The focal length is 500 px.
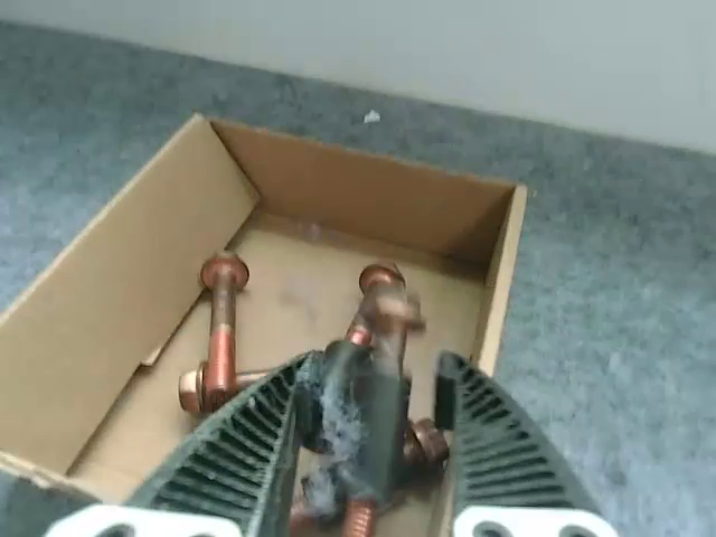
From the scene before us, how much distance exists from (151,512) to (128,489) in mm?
124

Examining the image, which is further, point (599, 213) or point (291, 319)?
point (599, 213)

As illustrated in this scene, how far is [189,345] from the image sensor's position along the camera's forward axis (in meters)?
0.213

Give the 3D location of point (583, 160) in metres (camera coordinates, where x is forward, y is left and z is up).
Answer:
(0.295, -0.124, 0.063)

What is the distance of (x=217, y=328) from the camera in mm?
196

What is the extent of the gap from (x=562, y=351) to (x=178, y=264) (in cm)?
16.7

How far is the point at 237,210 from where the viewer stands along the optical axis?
0.244 metres

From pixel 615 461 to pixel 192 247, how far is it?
0.189m

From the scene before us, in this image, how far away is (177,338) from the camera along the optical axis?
0.215 m

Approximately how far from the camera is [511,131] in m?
0.315

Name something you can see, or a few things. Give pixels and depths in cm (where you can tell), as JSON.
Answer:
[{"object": "bolt", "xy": [374, 301], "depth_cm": 19.3}, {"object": "black sleeve", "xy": [358, 415]}]

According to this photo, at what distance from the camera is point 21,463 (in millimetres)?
136

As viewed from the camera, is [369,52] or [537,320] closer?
[537,320]

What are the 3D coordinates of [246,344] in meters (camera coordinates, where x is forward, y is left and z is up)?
(0.214, 0.053, -0.032)

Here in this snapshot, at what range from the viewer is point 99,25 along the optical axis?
38.9 cm

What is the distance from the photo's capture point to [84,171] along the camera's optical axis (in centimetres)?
29.1

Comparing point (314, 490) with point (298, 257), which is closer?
point (314, 490)

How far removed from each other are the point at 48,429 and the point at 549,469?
0.540 ft
